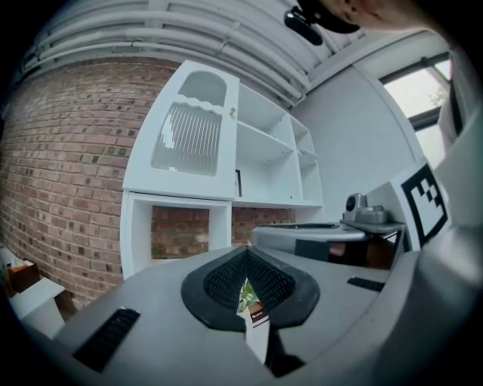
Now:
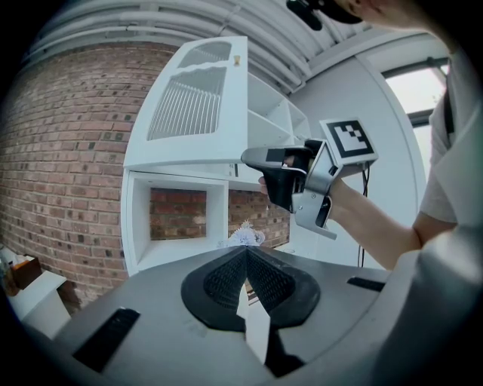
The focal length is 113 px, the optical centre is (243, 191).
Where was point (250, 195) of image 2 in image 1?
[254, 212]
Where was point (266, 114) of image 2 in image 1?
[269, 130]
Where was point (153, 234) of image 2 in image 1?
[154, 252]
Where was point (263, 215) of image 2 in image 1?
hidden
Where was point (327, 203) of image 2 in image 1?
moved
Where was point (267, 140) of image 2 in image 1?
[271, 156]
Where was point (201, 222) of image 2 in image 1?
[203, 240]
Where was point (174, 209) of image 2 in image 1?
[176, 227]
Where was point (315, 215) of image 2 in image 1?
moved
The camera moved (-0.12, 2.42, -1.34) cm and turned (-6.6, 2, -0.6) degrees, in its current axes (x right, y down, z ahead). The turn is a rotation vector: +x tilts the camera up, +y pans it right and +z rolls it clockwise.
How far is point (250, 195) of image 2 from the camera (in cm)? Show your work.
Same point in image 1: (254, 212)
Lens distortion: small
With the camera's turn undone = (254, 212) rotated by (6.6, -2, 0.6) degrees = (250, 199)
Shift in y = 199 - 195 = 4 px, too small to triangulate
Estimated depth: about 77.2 cm
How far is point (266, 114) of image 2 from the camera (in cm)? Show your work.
Same point in image 1: (269, 130)
Lens distortion: too large to triangulate
Estimated depth: about 77.0 cm
